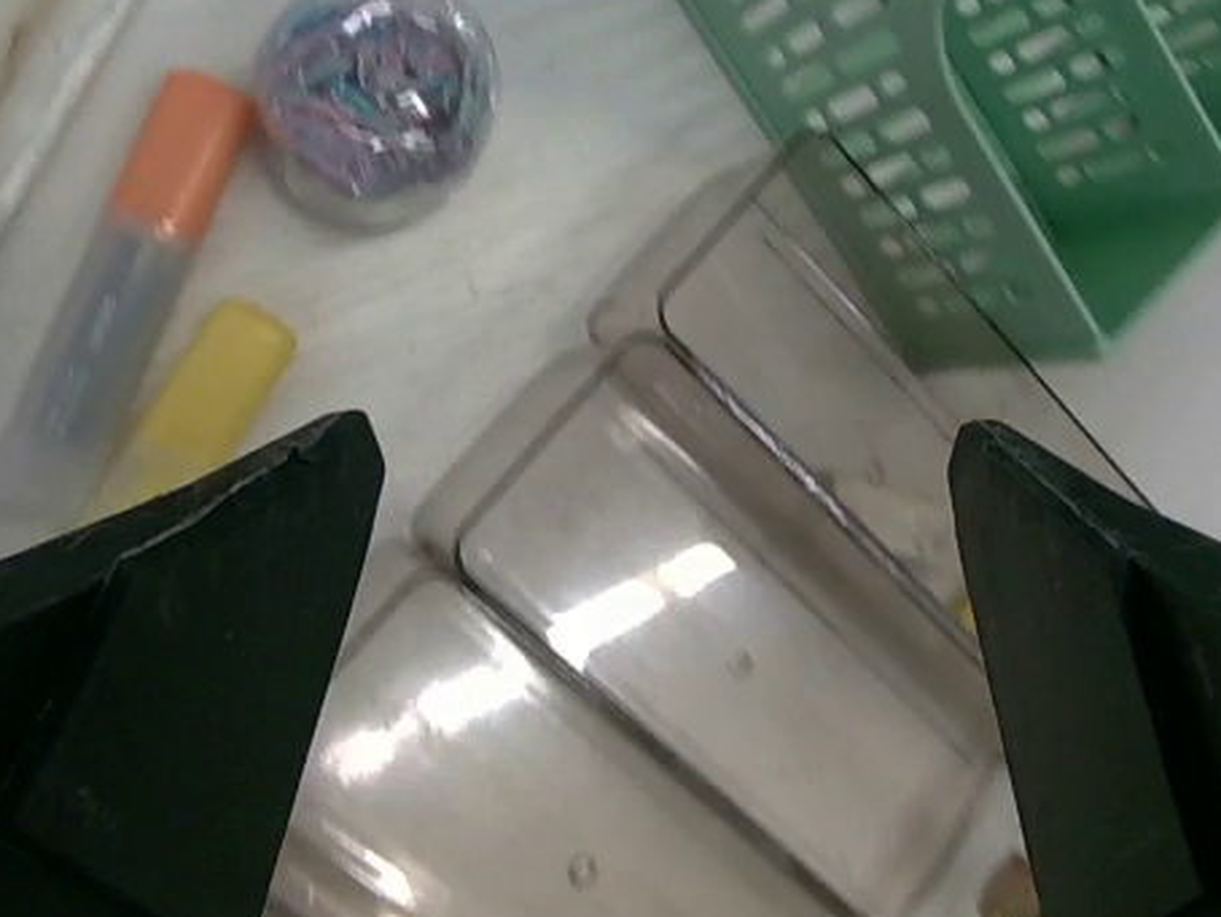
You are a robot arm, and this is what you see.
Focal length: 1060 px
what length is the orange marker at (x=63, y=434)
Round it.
12 centimeters, roughly.
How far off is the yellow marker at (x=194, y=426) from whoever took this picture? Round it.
Around 27 centimeters.
